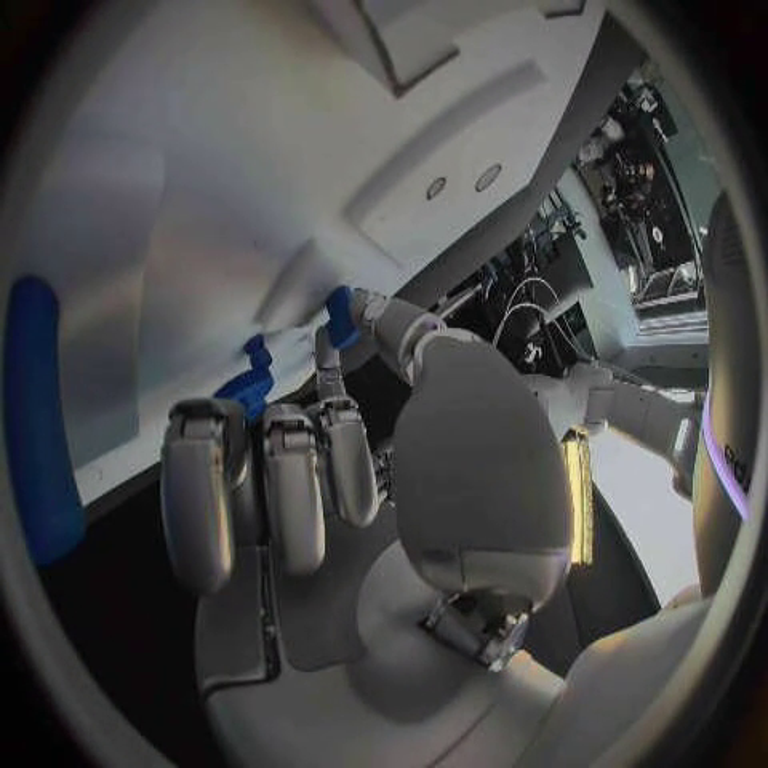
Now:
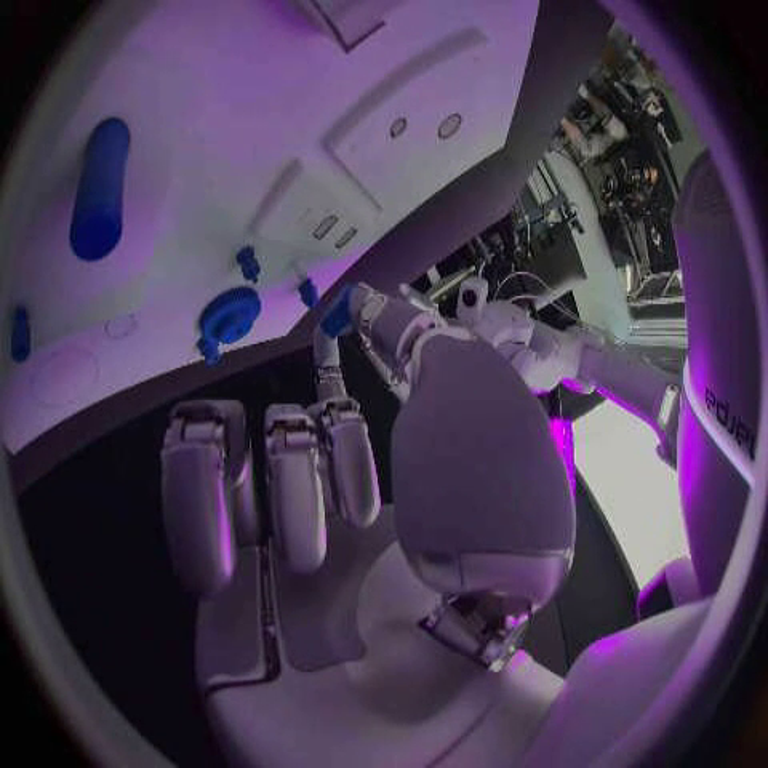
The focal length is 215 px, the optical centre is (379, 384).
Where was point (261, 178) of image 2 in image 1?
[267, 267]
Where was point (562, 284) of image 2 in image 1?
[569, 295]
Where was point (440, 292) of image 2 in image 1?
[448, 311]
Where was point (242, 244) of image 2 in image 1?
[249, 335]
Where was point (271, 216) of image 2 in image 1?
[282, 307]
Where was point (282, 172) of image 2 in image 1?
[292, 255]
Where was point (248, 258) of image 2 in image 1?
[258, 350]
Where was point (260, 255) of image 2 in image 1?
[270, 344]
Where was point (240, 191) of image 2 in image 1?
[241, 286]
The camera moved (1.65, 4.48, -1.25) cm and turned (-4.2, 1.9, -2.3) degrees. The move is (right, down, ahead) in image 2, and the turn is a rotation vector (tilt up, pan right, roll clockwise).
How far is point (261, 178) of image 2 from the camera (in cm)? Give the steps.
Match in image 1: (267, 267)
Lens distortion: too large to triangulate
Estimated depth ≈ 9.0 cm
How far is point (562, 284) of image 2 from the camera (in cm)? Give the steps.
Match in image 1: (569, 295)
Lens distortion: too large to triangulate
Estimated depth ≈ 100.3 cm
